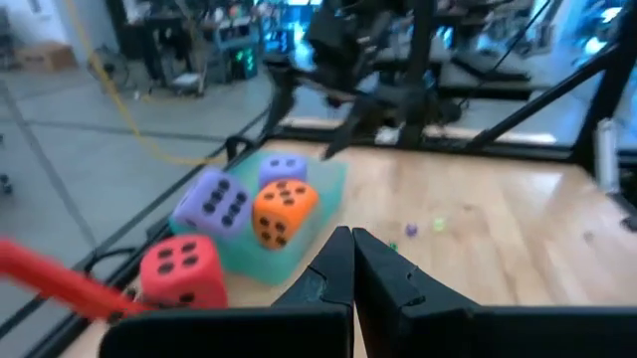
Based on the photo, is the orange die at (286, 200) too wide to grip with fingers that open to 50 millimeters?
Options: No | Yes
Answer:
Yes
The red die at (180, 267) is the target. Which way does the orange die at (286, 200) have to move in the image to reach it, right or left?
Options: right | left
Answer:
left
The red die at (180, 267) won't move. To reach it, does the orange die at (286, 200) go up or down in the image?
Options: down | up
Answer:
down
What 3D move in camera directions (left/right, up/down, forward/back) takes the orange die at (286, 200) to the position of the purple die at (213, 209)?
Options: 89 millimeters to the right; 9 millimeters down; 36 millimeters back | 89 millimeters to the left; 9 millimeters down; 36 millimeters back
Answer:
89 millimeters to the left; 9 millimeters down; 36 millimeters back
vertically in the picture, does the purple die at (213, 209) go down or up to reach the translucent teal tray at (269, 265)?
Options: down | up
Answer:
down
